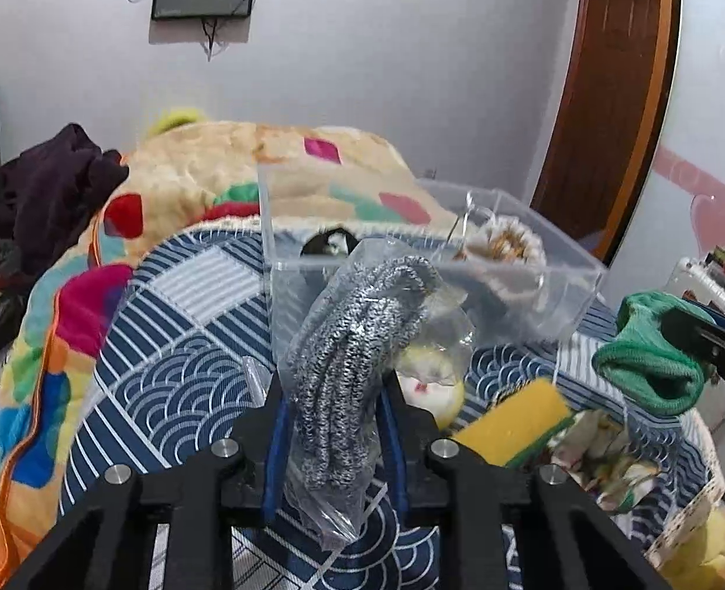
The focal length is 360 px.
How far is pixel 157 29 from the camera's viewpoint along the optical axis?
95.5 centimetres

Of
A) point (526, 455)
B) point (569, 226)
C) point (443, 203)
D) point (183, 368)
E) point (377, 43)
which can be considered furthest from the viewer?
point (569, 226)

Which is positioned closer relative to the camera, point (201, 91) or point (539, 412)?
point (539, 412)

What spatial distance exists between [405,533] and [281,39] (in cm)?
162.0

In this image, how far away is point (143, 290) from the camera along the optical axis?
23.7 centimetres

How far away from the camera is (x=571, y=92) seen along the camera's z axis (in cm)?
171.7

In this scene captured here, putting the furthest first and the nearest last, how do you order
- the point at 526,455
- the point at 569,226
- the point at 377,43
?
the point at 569,226 → the point at 377,43 → the point at 526,455

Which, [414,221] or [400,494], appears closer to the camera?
[400,494]

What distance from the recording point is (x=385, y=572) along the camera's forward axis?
119 millimetres

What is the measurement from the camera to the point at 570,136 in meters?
1.812

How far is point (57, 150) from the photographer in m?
0.486

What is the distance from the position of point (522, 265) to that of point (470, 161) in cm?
198.9

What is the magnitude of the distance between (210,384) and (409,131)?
1794 mm

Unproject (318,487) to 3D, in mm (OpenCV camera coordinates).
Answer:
(-13, 62, 104)

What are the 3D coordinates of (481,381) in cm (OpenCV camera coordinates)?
(8.0, 5.8, 22.9)

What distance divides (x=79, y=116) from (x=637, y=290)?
234.2cm

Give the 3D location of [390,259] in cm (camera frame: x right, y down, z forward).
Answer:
(0.9, -1.1, 11.7)

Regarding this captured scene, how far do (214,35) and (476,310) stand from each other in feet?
4.936

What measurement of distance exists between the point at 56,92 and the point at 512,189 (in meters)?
2.636

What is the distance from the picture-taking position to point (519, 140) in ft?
6.550

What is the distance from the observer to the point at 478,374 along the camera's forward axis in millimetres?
233

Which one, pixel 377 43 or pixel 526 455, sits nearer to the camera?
pixel 526 455

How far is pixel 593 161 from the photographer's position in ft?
5.562
